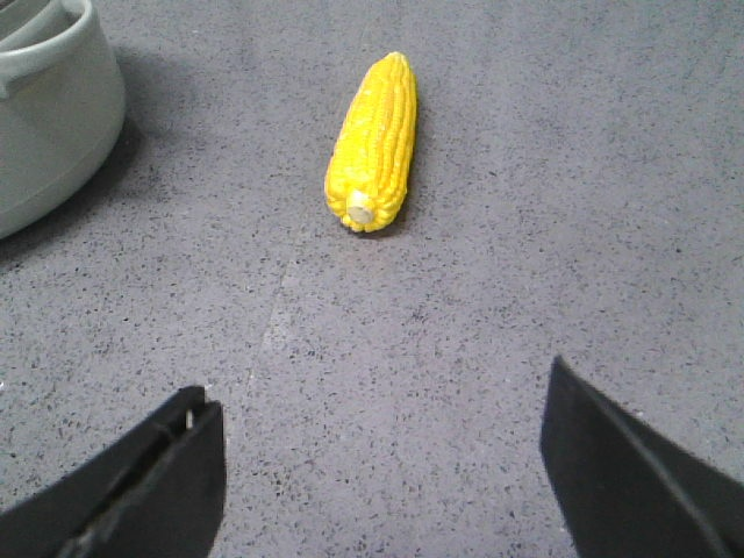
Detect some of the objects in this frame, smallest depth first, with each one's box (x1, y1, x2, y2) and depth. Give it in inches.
gray pot: [0, 0, 124, 238], 13.1 in
yellow corn cob: [326, 52, 416, 233], 13.4 in

